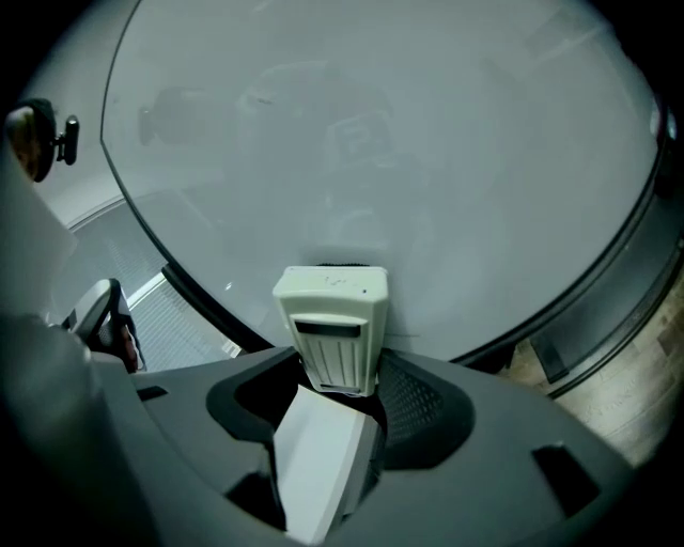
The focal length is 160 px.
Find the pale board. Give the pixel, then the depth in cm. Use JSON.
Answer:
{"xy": [406, 151], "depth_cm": 6.7}

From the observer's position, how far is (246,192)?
0.307ft

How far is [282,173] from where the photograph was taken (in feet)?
0.275

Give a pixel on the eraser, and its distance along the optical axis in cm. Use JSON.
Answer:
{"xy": [332, 322], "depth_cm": 7.1}

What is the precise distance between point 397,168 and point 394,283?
8.0cm

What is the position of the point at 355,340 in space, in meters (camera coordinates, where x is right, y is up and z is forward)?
(0.006, -0.033, 0.075)

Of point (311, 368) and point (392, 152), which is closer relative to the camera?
point (392, 152)

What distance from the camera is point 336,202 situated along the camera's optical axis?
8.7 cm

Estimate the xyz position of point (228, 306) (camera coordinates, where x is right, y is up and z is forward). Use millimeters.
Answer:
(-134, -40, 165)

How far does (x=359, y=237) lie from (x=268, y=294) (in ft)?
0.320

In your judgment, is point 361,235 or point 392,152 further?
point 361,235

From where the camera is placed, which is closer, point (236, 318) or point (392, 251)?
point (392, 251)

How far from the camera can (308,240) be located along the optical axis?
0.337ft

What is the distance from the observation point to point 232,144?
0.076 metres

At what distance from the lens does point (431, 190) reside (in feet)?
0.243

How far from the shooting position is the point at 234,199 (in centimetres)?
9.7

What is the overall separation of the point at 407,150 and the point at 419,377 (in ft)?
0.340

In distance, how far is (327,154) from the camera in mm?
75

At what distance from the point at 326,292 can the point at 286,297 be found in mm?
19
